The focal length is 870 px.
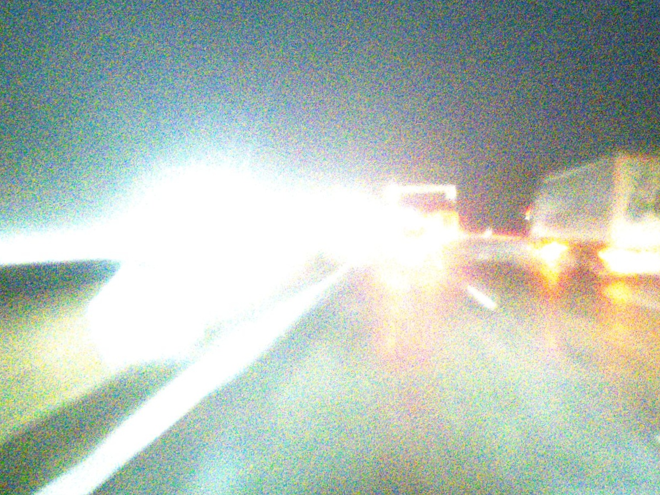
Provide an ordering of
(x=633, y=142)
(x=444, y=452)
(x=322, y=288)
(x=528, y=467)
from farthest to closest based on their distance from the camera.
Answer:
(x=633, y=142) → (x=322, y=288) → (x=444, y=452) → (x=528, y=467)

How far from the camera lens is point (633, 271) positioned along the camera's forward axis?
1022 inches

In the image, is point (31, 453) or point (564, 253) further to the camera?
point (564, 253)

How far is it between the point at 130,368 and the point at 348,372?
227cm

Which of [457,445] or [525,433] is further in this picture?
[525,433]

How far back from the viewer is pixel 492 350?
11066mm

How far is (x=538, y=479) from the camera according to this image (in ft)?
17.8

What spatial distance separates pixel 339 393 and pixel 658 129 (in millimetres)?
20157

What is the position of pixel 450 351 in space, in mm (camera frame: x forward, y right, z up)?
(10872, 1503, -1245)

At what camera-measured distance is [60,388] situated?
25.1 ft

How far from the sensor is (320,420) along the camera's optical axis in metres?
7.15

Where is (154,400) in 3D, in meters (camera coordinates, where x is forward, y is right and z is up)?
(8.08, -1.57, -1.31)

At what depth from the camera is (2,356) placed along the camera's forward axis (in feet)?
22.9

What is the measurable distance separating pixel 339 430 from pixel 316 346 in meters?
4.39

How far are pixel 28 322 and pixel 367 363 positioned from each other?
3925 mm

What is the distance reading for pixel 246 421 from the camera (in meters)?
7.16

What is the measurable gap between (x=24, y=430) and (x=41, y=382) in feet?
2.13

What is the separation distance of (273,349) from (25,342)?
4.35 meters

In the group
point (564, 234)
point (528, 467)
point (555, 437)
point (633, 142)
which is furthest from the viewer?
point (564, 234)

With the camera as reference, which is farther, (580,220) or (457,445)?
(580,220)

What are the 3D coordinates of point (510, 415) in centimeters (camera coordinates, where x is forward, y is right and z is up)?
(730, 152, -136)

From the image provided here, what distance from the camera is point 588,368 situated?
9.56m

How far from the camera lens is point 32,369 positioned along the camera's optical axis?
7351 millimetres
